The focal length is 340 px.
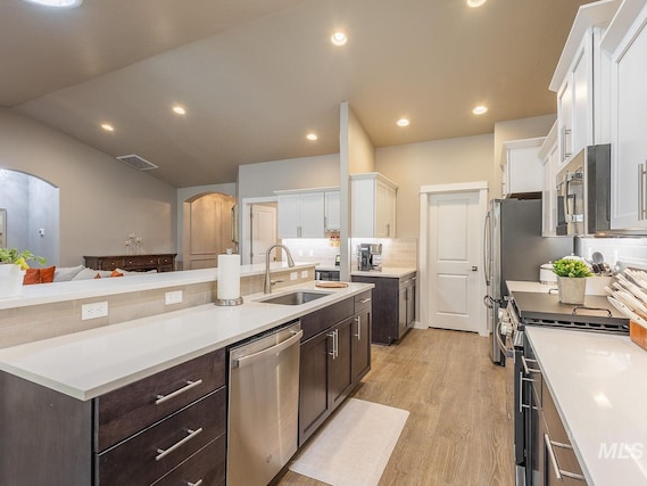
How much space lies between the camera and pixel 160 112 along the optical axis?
5226 mm

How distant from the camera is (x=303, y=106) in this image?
4.65m

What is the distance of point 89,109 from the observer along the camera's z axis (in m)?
5.52

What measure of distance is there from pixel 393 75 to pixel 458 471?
368cm

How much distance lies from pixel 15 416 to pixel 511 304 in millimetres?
2814

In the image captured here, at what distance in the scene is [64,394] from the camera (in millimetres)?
1024

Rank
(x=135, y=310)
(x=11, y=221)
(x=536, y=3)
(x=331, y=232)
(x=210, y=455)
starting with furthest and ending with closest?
(x=11, y=221) → (x=331, y=232) → (x=536, y=3) → (x=135, y=310) → (x=210, y=455)

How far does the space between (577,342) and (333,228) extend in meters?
3.91

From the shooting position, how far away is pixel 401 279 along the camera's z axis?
14.7 ft

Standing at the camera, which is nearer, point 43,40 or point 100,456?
point 100,456

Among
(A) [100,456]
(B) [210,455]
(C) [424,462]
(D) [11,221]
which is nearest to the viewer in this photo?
(A) [100,456]

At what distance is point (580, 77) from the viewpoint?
1.72 m

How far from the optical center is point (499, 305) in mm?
3512

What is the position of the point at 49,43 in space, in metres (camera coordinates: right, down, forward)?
(-2.77, -2.01, 3.37)

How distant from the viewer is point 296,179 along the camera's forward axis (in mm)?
6221

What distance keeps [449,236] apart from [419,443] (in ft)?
11.1

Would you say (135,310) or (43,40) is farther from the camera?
(43,40)

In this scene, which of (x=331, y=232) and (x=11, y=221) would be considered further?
(x=11, y=221)

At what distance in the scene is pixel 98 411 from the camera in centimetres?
98

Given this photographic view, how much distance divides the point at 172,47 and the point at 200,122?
177 centimetres

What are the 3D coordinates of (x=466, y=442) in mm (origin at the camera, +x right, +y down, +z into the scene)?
(976, 1358, 2341)

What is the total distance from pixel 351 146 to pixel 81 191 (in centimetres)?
553

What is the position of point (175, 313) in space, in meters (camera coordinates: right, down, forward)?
(-0.86, 0.41, 1.95)
